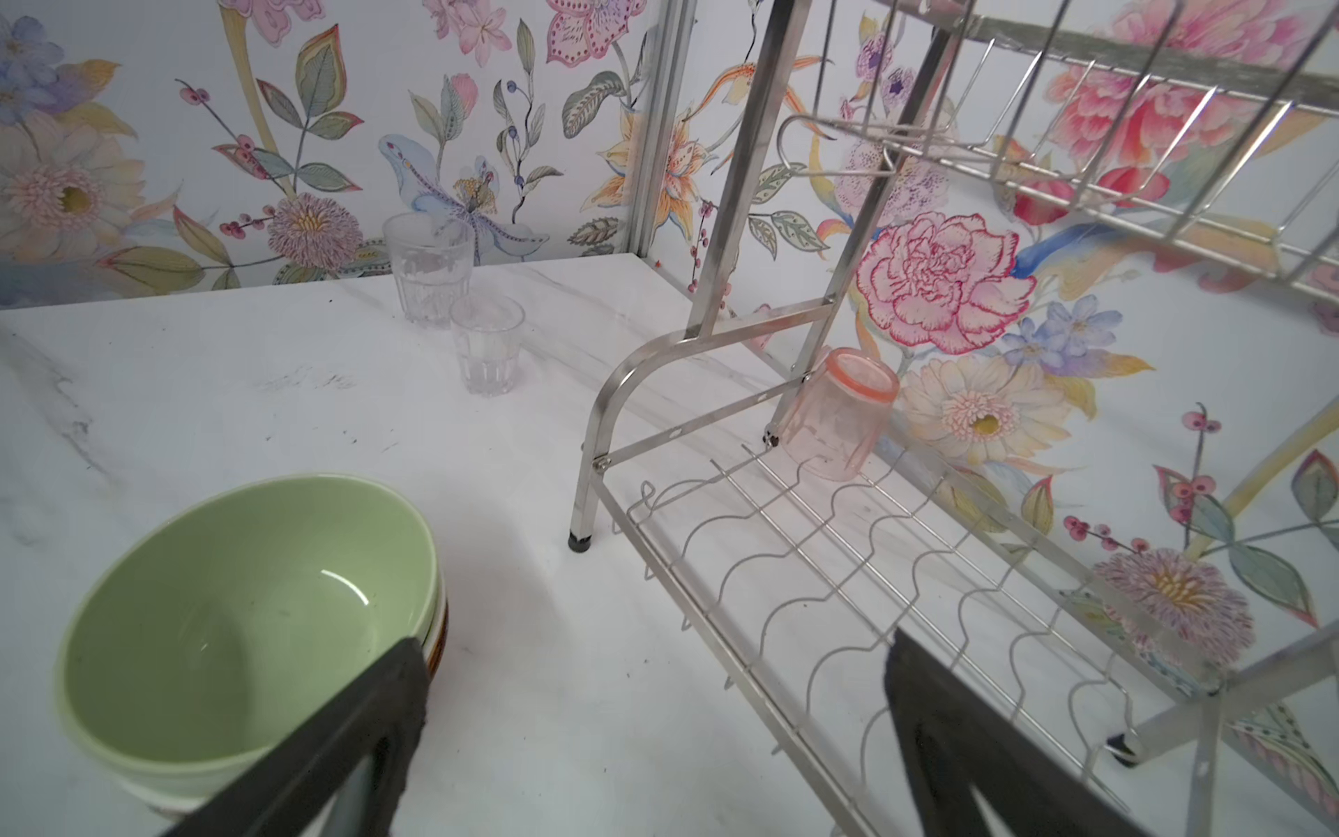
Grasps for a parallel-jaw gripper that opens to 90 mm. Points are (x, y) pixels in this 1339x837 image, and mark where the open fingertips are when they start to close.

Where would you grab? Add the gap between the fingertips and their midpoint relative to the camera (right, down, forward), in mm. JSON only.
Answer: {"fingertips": [[441, 349], [536, 349]], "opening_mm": 84, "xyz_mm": [-152, -41, 443]}

